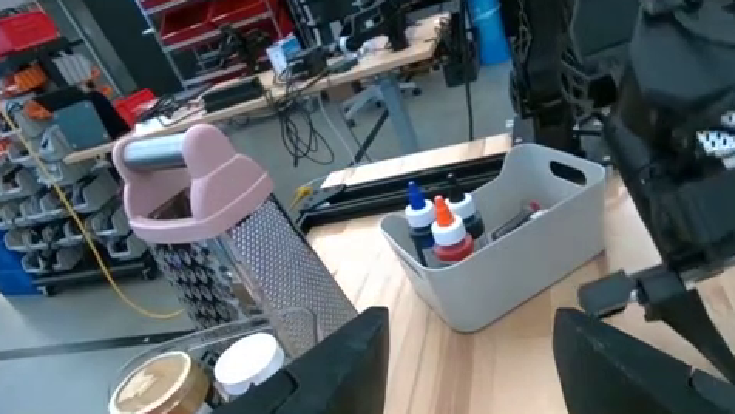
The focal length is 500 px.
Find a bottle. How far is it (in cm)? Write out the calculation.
Location: (453, 241)
Edges: (448, 207), (456, 261)
Apparent size = √((456 − 448)² + (261 − 207)²) = 55 px
Physical size ≈ 4.5 cm
Depth = focal length × physical size ÷ apparent size = 500 × 4.5 ÷ 55 = 40.9 cm
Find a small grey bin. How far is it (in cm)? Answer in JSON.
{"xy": [474, 289], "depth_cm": 41.4}
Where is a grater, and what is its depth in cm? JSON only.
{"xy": [244, 271], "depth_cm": 37.5}
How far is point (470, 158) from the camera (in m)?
0.749
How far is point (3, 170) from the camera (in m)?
2.626
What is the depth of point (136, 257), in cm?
272.8
